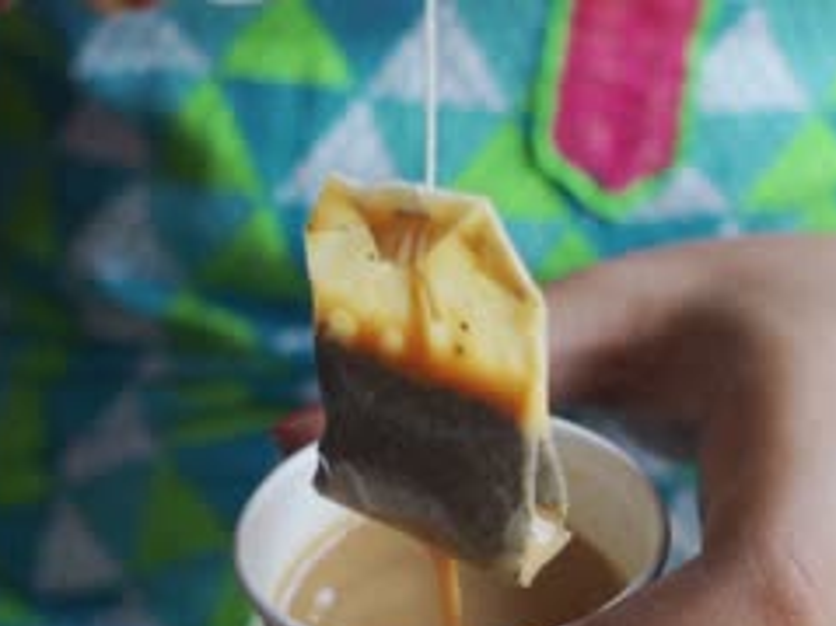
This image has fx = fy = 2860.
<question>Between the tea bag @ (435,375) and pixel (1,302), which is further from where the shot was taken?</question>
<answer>pixel (1,302)</answer>
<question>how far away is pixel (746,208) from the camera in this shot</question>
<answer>about 57.7 centimeters</answer>
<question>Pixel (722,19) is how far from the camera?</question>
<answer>about 56.5 centimeters</answer>
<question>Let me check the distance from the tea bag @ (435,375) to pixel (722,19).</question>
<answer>about 17.5 centimeters</answer>
